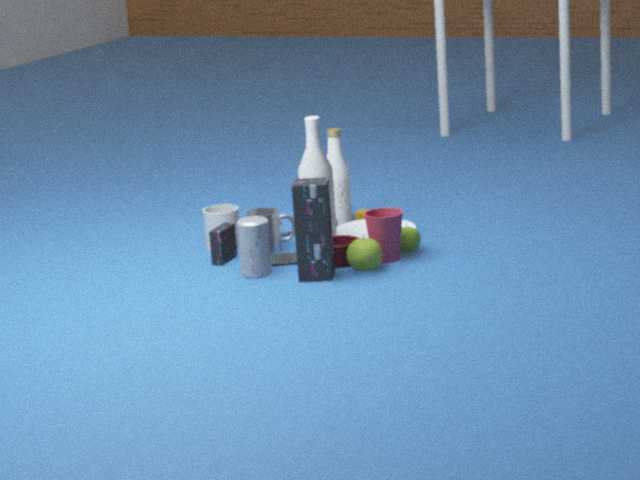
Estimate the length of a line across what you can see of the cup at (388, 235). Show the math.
True size ≈ 6.9 cm
Edges: (368, 235), (400, 235)
Apparent size = 400 − 368 = 32 px
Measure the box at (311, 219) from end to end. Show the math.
True size ≈ 21.6 cm
Edges: (309, 178), (316, 281)
Apparent size = √((316 − 309)² + (281 − 178)²) = 103 px
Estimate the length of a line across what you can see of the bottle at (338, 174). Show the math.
True size ≈ 22.6 cm
Edges: (332, 128), (346, 222)
Apparent size = √((346 − 332)² + (222 − 128)²) = 95 px
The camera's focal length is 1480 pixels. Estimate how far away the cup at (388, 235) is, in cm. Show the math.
Depth = focal length × true size ÷ apparent size = 1480 × 6.9 ÷ 32 = 319.1 cm
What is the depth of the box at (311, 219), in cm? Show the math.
Depth = focal length × true size ÷ apparent size = 1480 × 21.6 ÷ 103 = 310.4 cm
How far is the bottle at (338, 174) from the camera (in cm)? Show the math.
Depth = focal length × true size ÷ apparent size = 1480 × 22.6 ÷ 95 = 352.1 cm
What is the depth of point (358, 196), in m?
3.784
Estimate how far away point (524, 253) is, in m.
3.193
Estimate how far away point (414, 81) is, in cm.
539.4
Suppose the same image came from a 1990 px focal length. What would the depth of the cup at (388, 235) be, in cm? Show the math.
Depth = focal length × true size ÷ apparent size = 1990 × 6.9 ÷ 32 = 429.1 cm
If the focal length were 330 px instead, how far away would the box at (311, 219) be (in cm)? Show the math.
Depth = focal length × true size ÷ apparent size = 330 × 21.6 ÷ 103 = 69.2 cm
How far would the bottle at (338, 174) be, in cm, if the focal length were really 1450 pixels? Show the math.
Depth = focal length × true size ÷ apparent size = 1450 × 22.6 ÷ 95 = 344.9 cm
